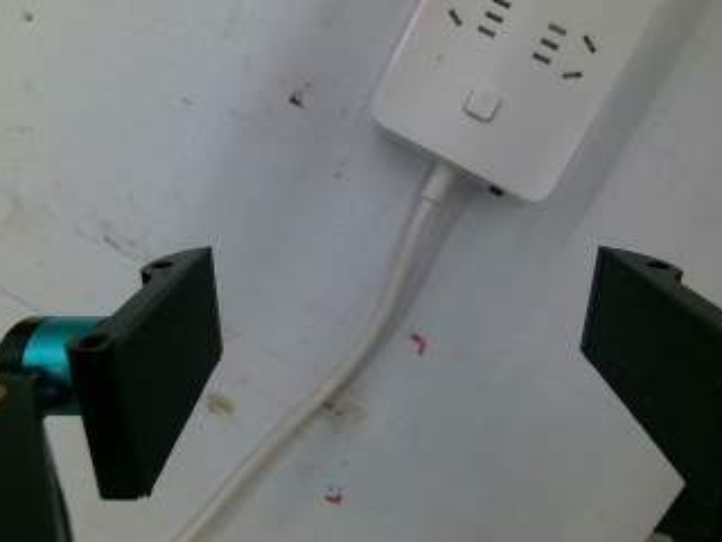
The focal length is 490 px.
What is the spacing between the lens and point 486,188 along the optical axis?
0.224m

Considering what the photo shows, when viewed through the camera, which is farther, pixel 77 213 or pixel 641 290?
pixel 77 213

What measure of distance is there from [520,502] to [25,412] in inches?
9.59

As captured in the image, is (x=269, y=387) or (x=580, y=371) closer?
(x=580, y=371)

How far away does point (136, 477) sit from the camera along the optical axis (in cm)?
7.4

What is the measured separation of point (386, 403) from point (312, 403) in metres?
0.038

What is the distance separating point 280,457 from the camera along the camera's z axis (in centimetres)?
26.1

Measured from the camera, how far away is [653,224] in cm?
22.7

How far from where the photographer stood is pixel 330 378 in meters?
0.251

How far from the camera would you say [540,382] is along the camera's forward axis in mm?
240

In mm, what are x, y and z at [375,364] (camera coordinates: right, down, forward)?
(7, 48, 250)

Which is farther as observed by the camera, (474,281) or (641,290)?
(474,281)

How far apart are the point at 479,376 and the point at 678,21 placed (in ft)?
0.612

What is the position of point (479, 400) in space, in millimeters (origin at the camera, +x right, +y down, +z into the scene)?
(59, 65, 245)

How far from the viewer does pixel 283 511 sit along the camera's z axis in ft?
0.865

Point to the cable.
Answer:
(377, 328)

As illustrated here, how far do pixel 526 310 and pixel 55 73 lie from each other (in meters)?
0.275

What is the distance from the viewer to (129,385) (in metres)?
0.072
